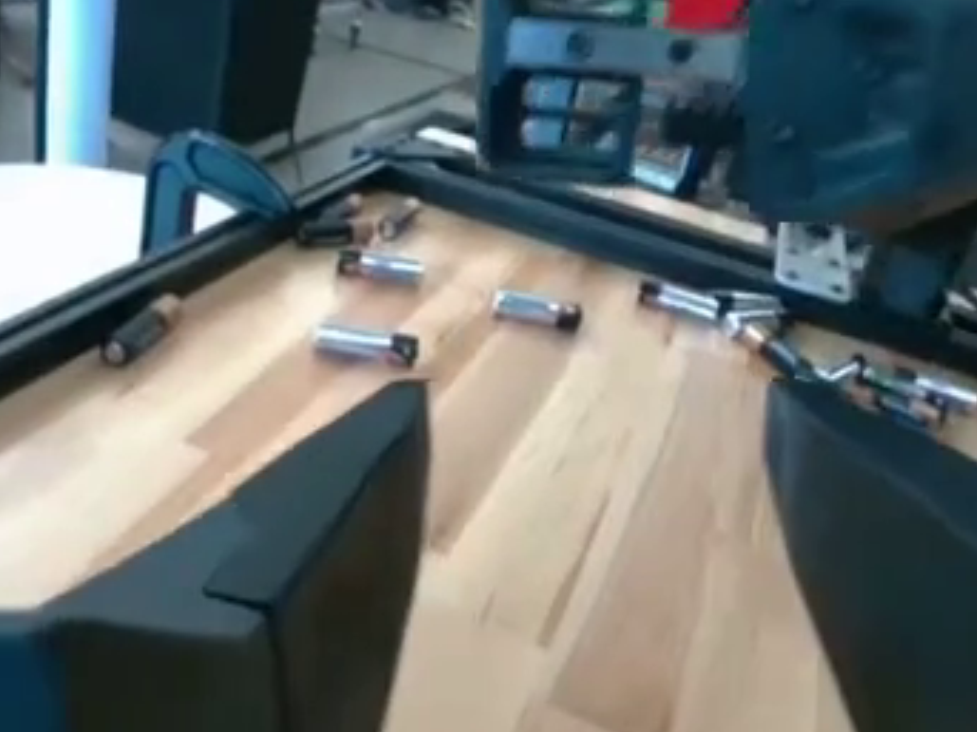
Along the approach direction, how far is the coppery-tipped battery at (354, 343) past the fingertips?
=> about 31 cm
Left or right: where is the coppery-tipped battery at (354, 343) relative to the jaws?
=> left
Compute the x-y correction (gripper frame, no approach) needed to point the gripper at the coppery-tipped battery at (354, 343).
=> left: 9 cm, down: 13 cm
